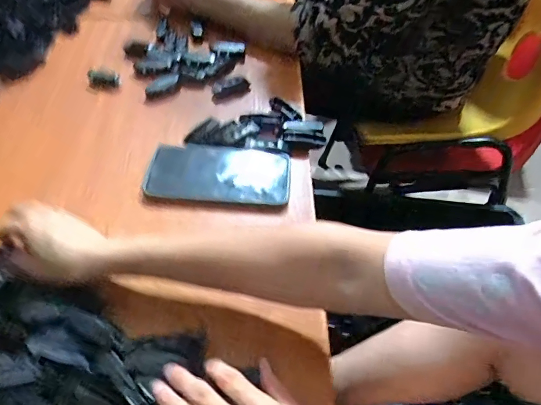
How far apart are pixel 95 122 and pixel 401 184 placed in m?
0.609

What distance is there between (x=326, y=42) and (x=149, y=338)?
18.55 inches

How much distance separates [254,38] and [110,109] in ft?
0.819

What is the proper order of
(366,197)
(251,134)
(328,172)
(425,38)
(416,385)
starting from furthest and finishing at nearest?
(328,172)
(366,197)
(425,38)
(251,134)
(416,385)

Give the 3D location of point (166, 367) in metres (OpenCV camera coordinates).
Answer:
(-0.085, 0.135, 0.346)

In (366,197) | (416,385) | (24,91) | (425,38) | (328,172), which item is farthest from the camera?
(328,172)

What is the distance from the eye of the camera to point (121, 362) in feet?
1.152

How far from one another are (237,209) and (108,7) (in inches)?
19.75

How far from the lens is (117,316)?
40.2 cm

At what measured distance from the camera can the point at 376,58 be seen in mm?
698

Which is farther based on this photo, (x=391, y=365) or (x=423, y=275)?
(x=391, y=365)

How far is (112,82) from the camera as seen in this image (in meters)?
0.593

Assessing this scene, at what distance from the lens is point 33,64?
0.630 meters

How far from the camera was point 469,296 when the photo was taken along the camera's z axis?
0.863 ft

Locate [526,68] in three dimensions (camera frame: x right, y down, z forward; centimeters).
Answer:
(50.5, -26.6, 85.5)

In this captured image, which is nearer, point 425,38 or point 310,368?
point 310,368

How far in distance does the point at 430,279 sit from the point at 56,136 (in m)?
0.496

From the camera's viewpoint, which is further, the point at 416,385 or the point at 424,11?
the point at 424,11

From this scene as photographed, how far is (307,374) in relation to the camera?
39.9cm

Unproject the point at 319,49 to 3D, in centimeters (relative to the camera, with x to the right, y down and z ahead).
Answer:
(7.1, -22.5, 62.9)

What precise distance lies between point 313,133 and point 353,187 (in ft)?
2.635

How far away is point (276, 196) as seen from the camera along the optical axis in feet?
1.594

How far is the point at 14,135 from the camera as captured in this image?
557 millimetres
